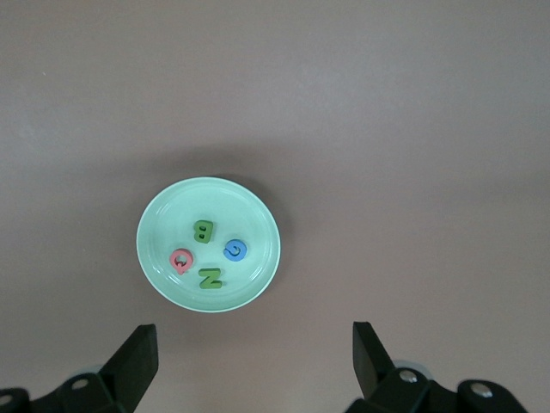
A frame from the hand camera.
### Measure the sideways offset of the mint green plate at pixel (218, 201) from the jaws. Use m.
left by 0.068m

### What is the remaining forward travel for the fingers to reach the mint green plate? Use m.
around 0.308m

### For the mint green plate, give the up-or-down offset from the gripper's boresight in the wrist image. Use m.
up by 0.033m

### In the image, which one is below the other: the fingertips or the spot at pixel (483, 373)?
the spot at pixel (483, 373)

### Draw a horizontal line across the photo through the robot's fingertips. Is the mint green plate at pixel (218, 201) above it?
yes

